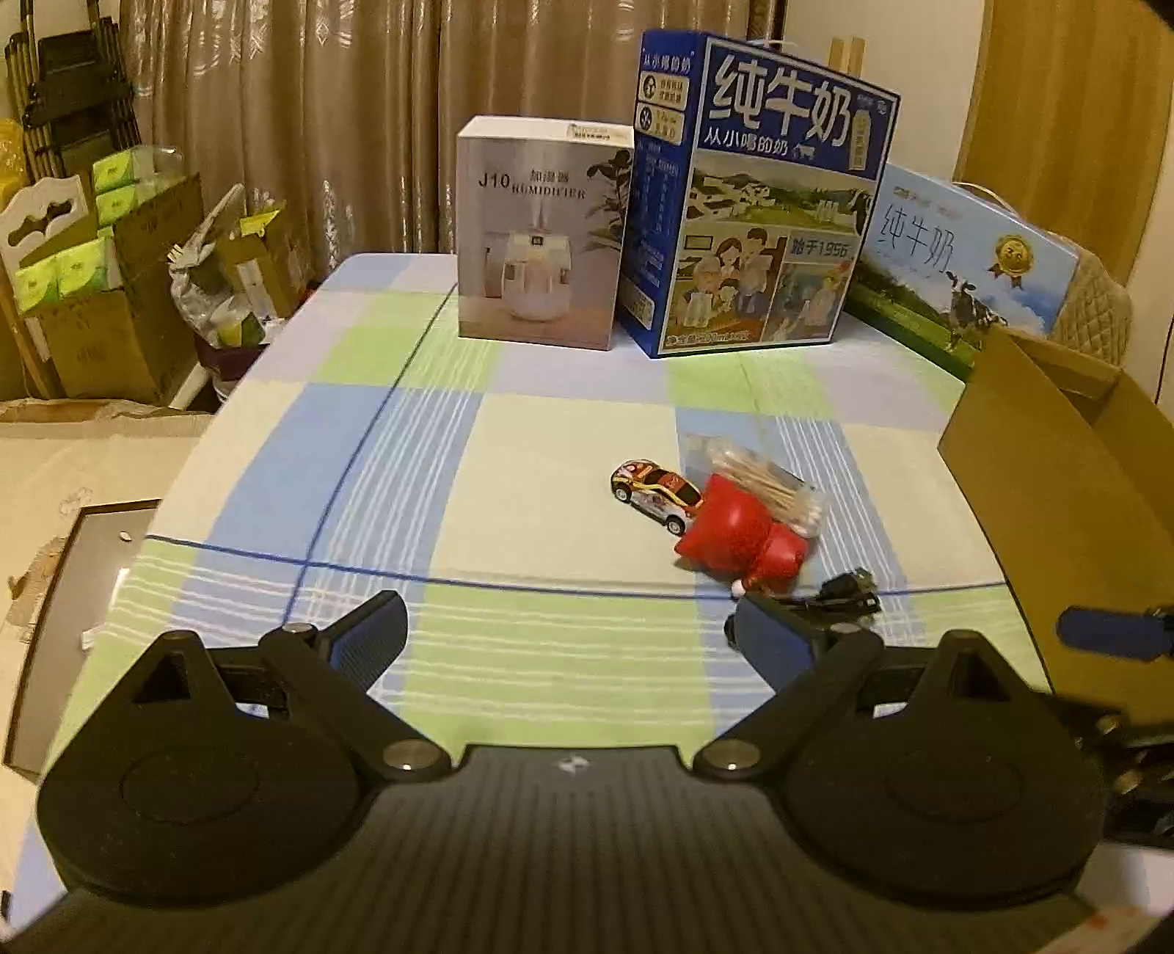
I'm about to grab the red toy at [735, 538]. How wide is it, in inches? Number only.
1.6
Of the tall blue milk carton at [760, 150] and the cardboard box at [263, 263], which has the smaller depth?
tall blue milk carton
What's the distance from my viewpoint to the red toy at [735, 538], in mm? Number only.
280
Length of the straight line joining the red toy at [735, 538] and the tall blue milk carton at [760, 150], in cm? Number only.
30.2
